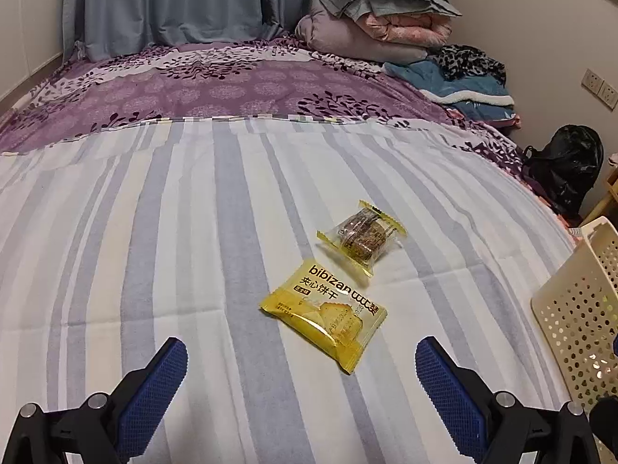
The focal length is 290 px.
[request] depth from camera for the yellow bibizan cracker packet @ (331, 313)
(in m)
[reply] 0.193 metres
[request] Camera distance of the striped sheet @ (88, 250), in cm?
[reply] 20.9 centimetres
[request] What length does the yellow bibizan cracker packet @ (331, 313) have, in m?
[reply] 0.073 metres
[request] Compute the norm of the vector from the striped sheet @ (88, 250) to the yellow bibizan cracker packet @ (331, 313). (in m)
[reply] 0.219 metres
